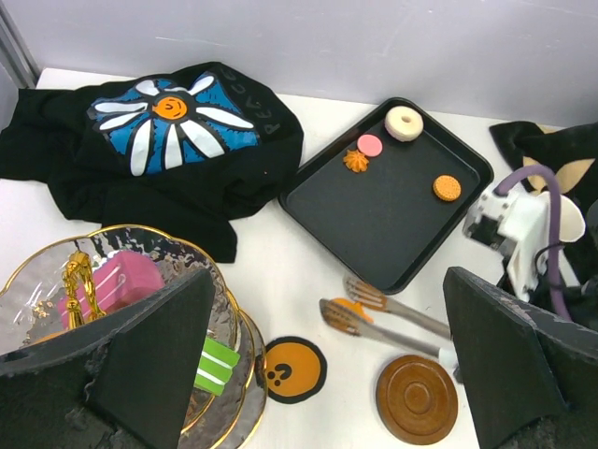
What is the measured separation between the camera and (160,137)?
0.550m

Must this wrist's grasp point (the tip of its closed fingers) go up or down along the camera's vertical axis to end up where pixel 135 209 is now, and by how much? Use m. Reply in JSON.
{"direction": "up", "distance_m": 0.039}

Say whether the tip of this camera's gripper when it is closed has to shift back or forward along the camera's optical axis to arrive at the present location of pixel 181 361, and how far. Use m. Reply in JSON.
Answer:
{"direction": "back", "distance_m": 0.029}

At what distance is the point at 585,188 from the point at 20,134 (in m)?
0.858

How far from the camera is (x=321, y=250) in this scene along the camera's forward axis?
59.7cm

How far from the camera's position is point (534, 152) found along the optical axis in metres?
0.695

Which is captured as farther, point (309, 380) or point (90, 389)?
point (309, 380)

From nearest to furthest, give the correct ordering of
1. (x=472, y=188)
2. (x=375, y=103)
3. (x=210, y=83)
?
1. (x=210, y=83)
2. (x=472, y=188)
3. (x=375, y=103)

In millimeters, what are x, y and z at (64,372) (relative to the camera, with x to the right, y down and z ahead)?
(-39, 24, 70)

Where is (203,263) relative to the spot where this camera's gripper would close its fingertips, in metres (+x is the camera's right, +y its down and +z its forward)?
(-0.082, 0.010, 0.161)

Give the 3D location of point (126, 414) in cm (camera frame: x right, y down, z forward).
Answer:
(-3.7, 4.1, 8.9)

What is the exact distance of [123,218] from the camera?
550mm

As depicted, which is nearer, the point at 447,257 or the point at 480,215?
the point at 480,215

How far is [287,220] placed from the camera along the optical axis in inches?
24.09

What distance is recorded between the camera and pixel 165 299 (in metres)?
0.112

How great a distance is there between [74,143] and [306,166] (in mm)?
320

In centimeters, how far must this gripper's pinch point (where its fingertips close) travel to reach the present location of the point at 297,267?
43.1

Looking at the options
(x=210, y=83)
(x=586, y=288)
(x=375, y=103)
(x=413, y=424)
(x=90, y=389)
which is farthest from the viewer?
(x=375, y=103)

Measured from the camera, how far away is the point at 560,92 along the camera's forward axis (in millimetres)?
716

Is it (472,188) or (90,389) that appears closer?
(90,389)

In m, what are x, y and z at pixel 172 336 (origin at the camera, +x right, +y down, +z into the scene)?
(-0.034, 0.030, 0.113)

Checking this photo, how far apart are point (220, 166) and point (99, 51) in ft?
0.929

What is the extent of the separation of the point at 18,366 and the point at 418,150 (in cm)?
71.3

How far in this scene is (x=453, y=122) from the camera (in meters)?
0.758

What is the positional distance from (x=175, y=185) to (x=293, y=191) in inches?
6.89

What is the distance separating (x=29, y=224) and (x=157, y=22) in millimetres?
331

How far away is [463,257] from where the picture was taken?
2.042 ft
